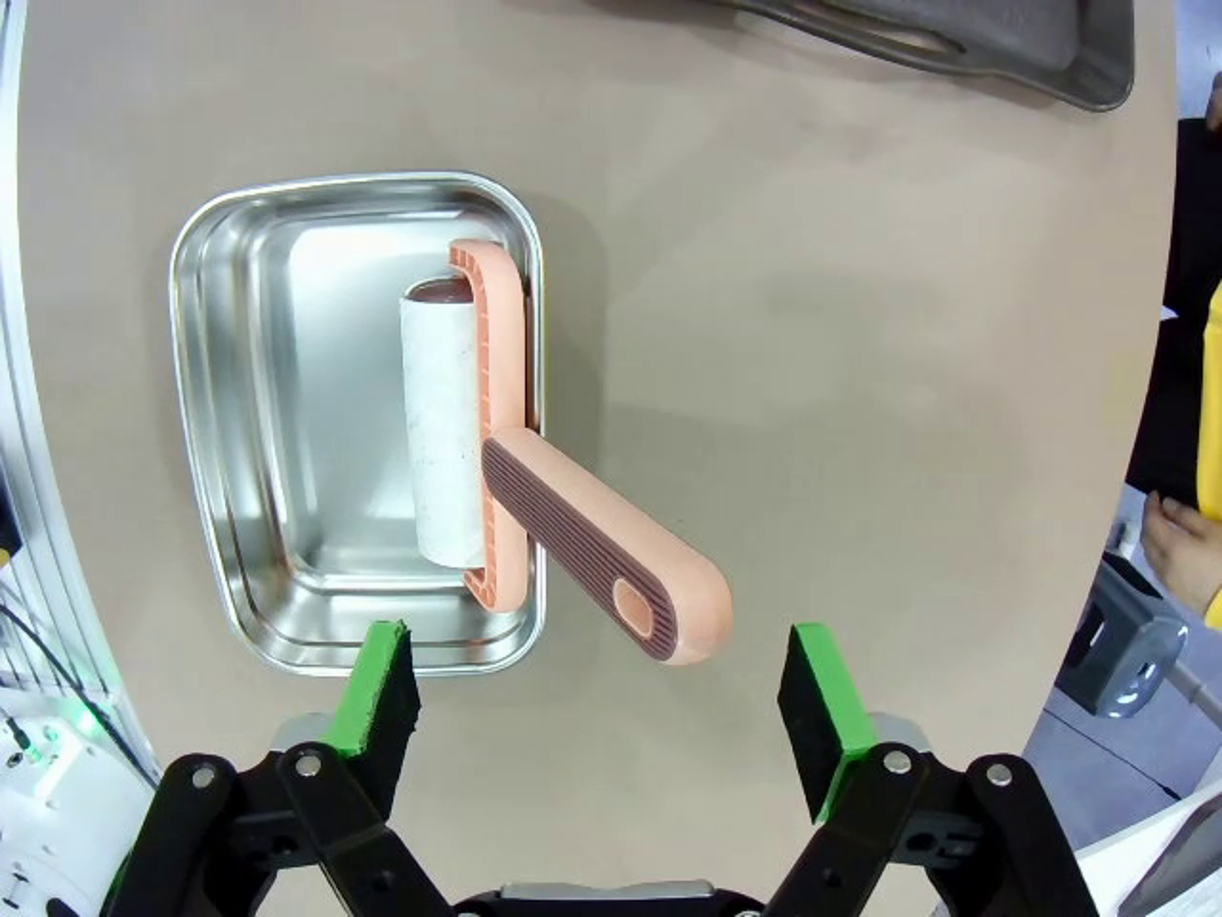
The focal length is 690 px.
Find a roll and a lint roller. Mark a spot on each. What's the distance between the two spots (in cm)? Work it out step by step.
Roll: at (440, 306), depth ≈ 21.5 cm
Lint roller: at (652, 581), depth ≈ 14.0 cm
Gap across the image ≈ 9.9 cm
Depth gap = 21.5 - 14.0 = 7.5 cm
Straight-line distance = √(gap across the image² + depth gap²) = √(9.9² + 7.5²) = 12.4 cm
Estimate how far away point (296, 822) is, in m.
0.082
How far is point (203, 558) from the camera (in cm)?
28.9
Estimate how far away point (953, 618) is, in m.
0.358
